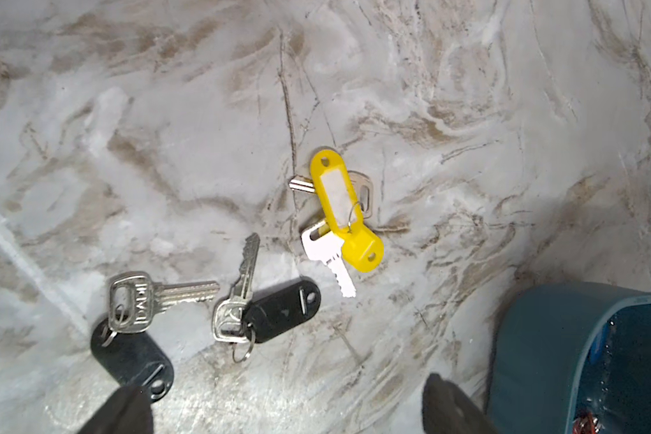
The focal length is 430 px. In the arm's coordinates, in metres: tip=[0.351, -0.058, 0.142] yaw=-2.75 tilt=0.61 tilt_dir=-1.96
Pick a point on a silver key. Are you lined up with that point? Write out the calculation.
Silver key: at (140, 296)
Spot straight below the gripper: (173, 258)
Offset right in the picture ~ -0.016 m
Offset up in the picture ~ -0.015 m
Picture right, in the arm's axes = (cos(yaw), sin(yaw)) = (cos(-2.75), sin(-2.75)) = (-0.924, -0.382)
Picture up, in the arm's axes = (-sin(yaw), cos(yaw)) = (0.382, -0.924)
Move = offset right * picture right + offset up * picture up = -0.016 * (-0.924, -0.382) + (-0.015) * (0.382, -0.924) = (0.009, 0.020) m
Target = tip + move = (0.351, -0.058) + (0.009, 0.020) = (0.360, -0.038) m
Length of the move = sqrt(0.009**2 + 0.020**2) = 0.022 m
Lined up (within 0.02 m)? 0.022 >= 0.02, so no
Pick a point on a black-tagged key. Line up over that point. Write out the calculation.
Black-tagged key: at (132, 357)
Spot straight below the gripper: (173, 258)
Offset right in the picture ~ -0.020 m
Offset up in the picture ~ -0.043 m
Picture right, in the arm's axes = (cos(yaw), sin(yaw)) = (cos(-2.75), sin(-2.75)) = (-0.924, -0.382)
Picture up, in the arm's axes = (-sin(yaw), cos(yaw)) = (0.382, -0.924)
Move = offset right * picture right + offset up * picture up = -0.020 * (-0.924, -0.382) + (-0.043) * (0.382, -0.924) = (0.002, 0.047) m
Target = tip + move = (0.351, -0.058) + (0.002, 0.047) = (0.353, -0.011) m
Length of the move = sqrt(0.002**2 + 0.047**2) = 0.047 m
Lined up to begin with (within 0.02 m)? 0.047 >= 0.02, so no
